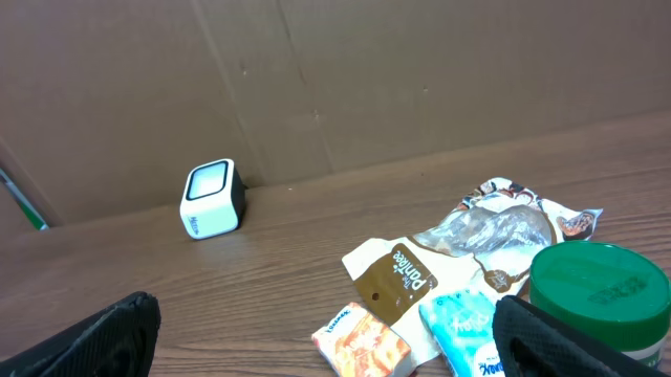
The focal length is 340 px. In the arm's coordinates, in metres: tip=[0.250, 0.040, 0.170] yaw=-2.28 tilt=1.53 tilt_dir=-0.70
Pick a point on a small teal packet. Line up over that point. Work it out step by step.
Small teal packet: at (457, 314)
Spot straight below the gripper: below the picture
Error right in the picture ≈ 0.055 m
Error up in the picture ≈ 0.113 m
Picture right, in the arm's axes = (cos(yaw), sin(yaw)) = (cos(-2.28), sin(-2.28)) = (-0.651, -0.759)
Picture up, in the arm's axes = (-sin(yaw), cos(yaw)) = (0.759, -0.651)
Move = error right · picture right + error up · picture up = 0.055 · (-0.651, -0.759) + 0.113 · (0.759, -0.651) = (0.050, -0.115) m
Target = tip + move = (0.250, 0.040) + (0.050, -0.115) = (0.300, -0.075) m
Distance to move = √(0.050² + (-0.115)²) = 0.125 m
Lined up to begin with (within 0.02 m)? 0.125 ≥ 0.02, so no
